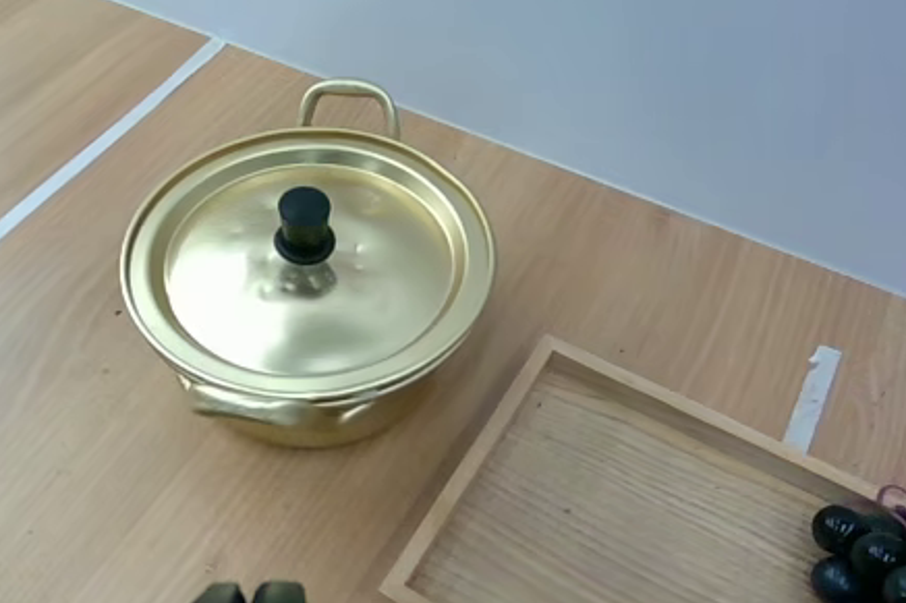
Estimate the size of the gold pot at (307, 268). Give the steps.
Physical size ≈ 16.4 cm
Opposite edges: (226, 145), (405, 410)
Size in the image = √((405 - 226)² + (410 - 145)²) = 320 px
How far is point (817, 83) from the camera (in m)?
0.386
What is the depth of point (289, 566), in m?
0.359
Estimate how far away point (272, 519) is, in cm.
37.3
